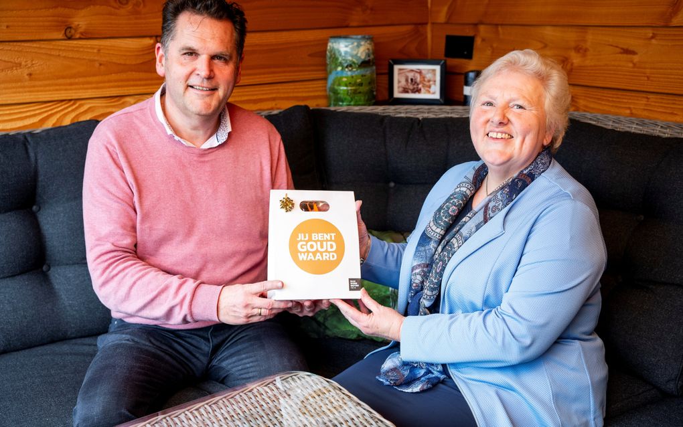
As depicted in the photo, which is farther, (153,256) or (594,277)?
(153,256)

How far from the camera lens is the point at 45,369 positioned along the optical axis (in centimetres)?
181

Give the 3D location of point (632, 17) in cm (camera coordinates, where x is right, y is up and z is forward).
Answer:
(104, 70, 229)

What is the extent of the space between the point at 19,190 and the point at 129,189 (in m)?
0.43

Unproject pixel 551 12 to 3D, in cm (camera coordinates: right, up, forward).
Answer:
(83, 79, 253)

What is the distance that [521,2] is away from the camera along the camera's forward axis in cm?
264

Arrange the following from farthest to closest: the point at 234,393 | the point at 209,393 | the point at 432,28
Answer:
1. the point at 432,28
2. the point at 209,393
3. the point at 234,393

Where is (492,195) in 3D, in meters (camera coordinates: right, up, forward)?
(0.38, 0.04, 1.60)

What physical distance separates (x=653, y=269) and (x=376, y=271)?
75 cm

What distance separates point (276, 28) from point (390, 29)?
0.58 meters

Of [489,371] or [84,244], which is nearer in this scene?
[489,371]

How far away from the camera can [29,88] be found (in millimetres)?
2170

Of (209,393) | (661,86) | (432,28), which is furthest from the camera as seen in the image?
(432,28)

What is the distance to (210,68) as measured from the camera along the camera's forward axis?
1.73 meters

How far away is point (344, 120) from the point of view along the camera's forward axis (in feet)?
7.55

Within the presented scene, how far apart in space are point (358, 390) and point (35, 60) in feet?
5.10

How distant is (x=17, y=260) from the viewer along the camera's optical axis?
1.89m

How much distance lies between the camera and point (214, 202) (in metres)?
1.80

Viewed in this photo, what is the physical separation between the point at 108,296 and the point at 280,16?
1402 millimetres

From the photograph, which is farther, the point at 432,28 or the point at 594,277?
the point at 432,28

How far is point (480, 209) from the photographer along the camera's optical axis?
1.60 metres

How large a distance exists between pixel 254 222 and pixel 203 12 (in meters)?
0.59

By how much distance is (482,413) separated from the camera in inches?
55.9
